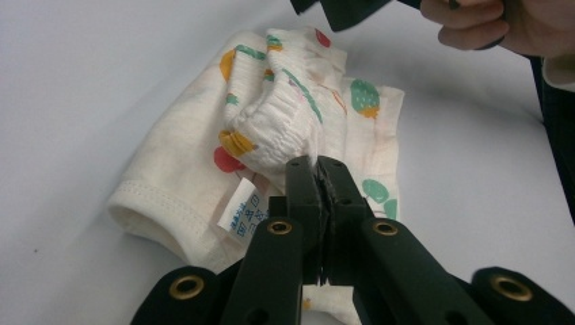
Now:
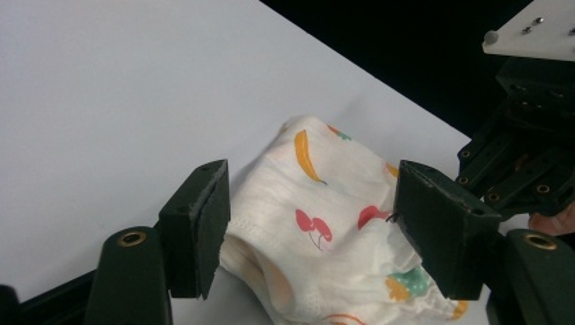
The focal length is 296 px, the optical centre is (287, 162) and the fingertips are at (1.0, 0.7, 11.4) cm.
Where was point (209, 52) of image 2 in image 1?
out of view
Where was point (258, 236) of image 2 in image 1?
[150, 199]
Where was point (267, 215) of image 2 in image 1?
[168, 169]
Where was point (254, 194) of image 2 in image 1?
[152, 145]
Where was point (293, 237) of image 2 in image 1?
[207, 187]
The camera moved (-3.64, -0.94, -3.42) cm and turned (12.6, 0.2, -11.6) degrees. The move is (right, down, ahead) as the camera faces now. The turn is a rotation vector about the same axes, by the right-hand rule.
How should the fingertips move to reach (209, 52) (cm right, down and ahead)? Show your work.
Match in image 1: out of view, so can't triangulate
Depth by eye ≈ 28.7 cm
Right of the camera = (x - centre x) · depth / focal length = (209 - 287) · 28.7 / 296 = -7.6 cm
Down from the camera = (y - centre y) · depth / focal length = (52 - 162) · 28.7 / 296 = -10.7 cm
From the fingertips = (right, down, depth) - fingertips = (-7.6, -10.7, 28.7) - (1.0, 0.7, 11.4) = (-8.6, -11.4, 17.3) cm
Would closing now pinch that exact spot? no
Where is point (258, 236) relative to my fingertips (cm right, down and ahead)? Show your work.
Match in image 1: (150, 199)
Lens distortion: small
Corrected for the turn = (150, 199) rotated by (-12.6, -0.2, 11.6) degrees = (131, 237)
Disparity in x = 131 - 258 = -127 px
Pixels from centre = 131 - 287 = -156 px
Depth = (focal length · move right - pixels from centre · move ahead) / disparity = (296 · (-3.64) - (-156) · (-3.42)) / (-127) = (-1077.44 - 533.52) / (-127) = -1610.96 / (-127) = 12.7 cm
Right of the camera = (x - centre x) · depth / focal length = (258 - 287) · 12.7 / 296 = -1.2 cm
Down from the camera = (y - centre y) · depth / focal length = (236 - 162) · 12.7 / 296 = 3.2 cm
From the fingertips = (right, down, depth) - fingertips = (-1.2, 3.2, 12.7) - (1.0, 0.7, 11.4) = (-2.2, 2.5, 1.3) cm
Would closing now pinch that exact spot? no
